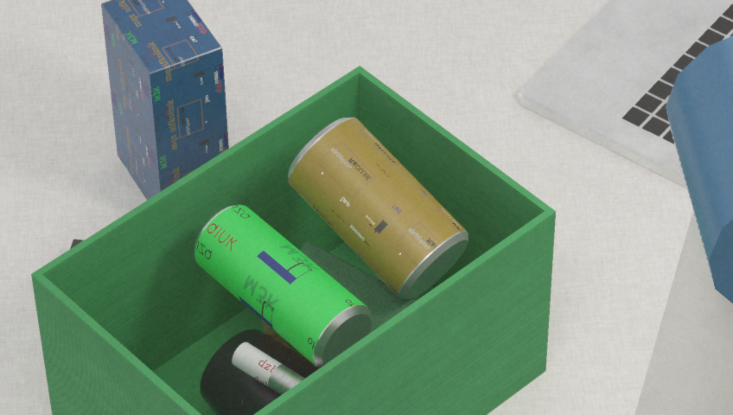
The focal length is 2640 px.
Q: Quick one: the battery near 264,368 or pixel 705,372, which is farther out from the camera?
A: battery near 264,368
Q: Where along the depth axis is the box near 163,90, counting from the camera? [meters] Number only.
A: 1.94
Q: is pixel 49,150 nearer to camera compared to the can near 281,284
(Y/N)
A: N
